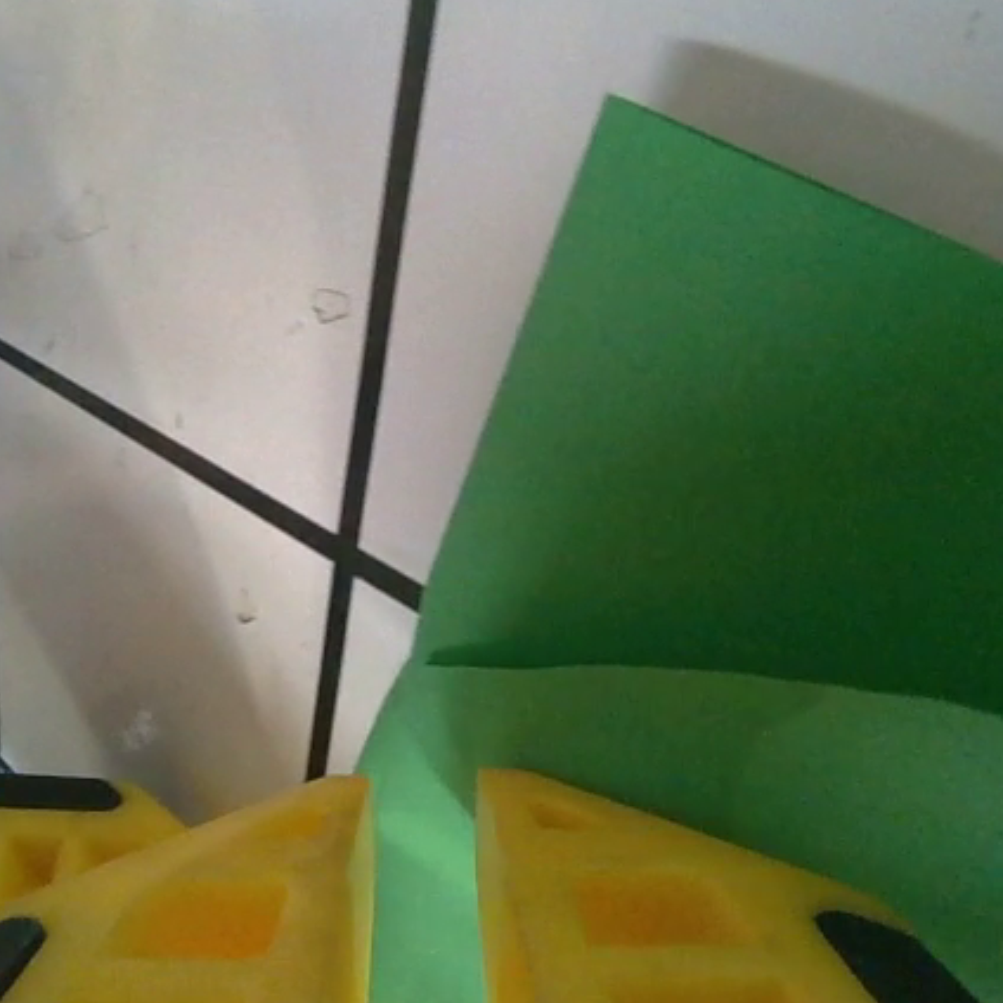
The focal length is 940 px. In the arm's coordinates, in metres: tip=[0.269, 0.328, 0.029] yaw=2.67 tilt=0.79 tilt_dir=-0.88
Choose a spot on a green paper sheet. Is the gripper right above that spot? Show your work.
Green paper sheet: pixel (798, 448)
Going straight down, the gripper lands at: (480, 785)
Error right in the picture ≈ 0.031 m
Error up in the picture ≈ 0.039 m
Picture right, in the arm's axes = (cos(yaw), sin(yaw)) = (cos(2.67), sin(2.67)) = (-0.891, 0.454)
Picture up, in the arm's axes = (-sin(yaw), cos(yaw)) = (-0.454, -0.891)
Move = error right * picture right + error up * picture up = 0.031 * (-0.891, 0.454) + 0.039 * (-0.454, -0.891) = (-0.045, -0.021) m
New position = tip + move = (0.269, 0.328) + (-0.045, -0.021) = (0.224, 0.307) m
Length of the move = sqrt((-0.045)^2 + (-0.021)^2) = 0.050 m
Lined up (within 0.02 m)? 0.050 >= 0.02, so no
